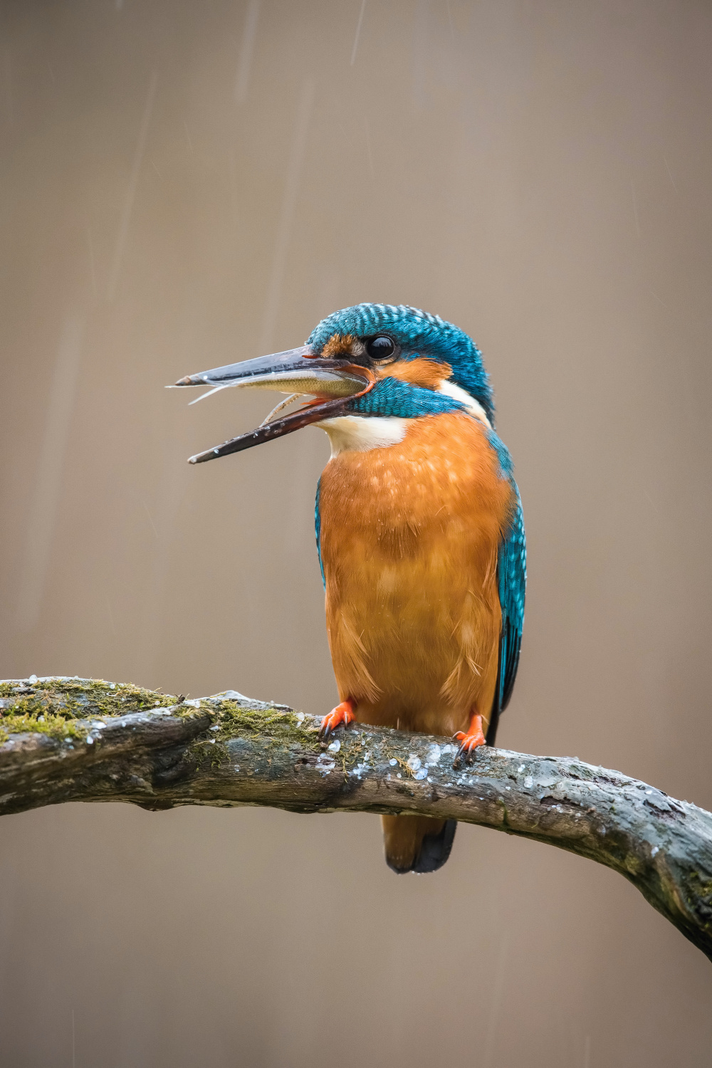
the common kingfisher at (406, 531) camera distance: 26.1 cm
